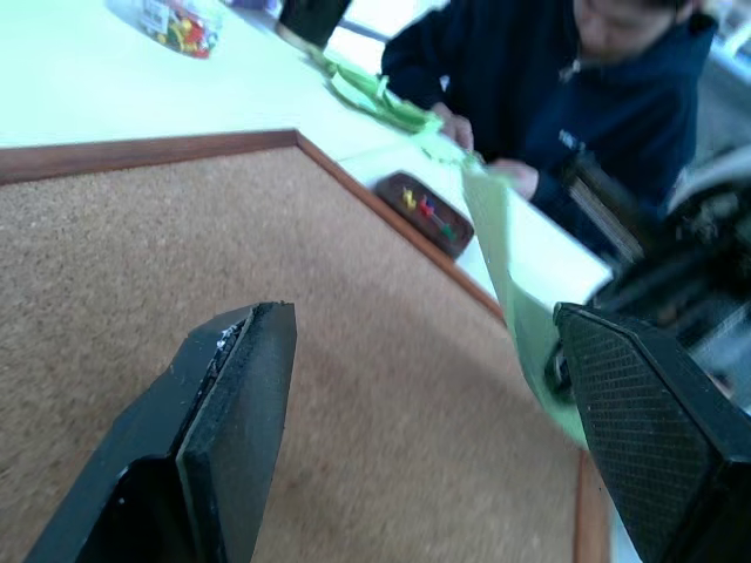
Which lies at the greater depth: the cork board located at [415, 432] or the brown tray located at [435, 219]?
the brown tray
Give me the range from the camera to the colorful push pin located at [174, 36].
about 36.0 cm
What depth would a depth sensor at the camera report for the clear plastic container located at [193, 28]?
about 36.7 cm
